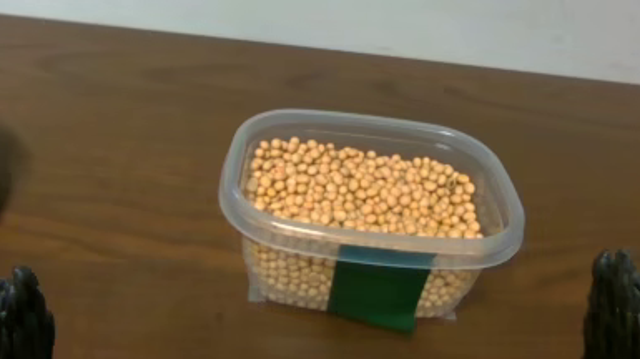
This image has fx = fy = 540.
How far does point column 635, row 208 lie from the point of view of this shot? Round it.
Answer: 17 inches
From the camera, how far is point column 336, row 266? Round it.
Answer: 11 inches
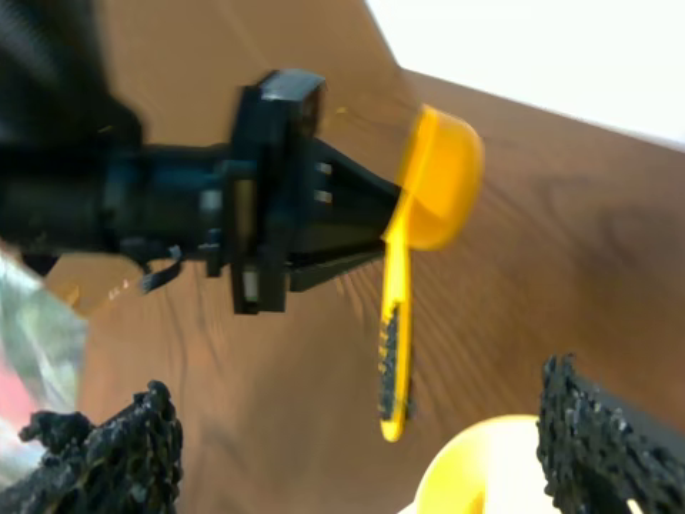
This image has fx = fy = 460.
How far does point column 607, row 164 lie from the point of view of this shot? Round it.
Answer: 19 inches
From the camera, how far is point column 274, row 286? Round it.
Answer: 9 inches
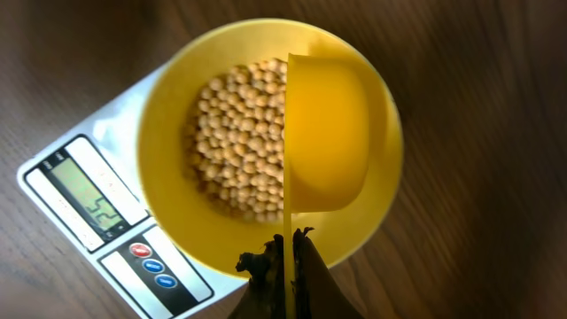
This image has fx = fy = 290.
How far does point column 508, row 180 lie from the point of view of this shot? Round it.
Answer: 9 inches
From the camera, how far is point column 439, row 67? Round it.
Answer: 8 inches
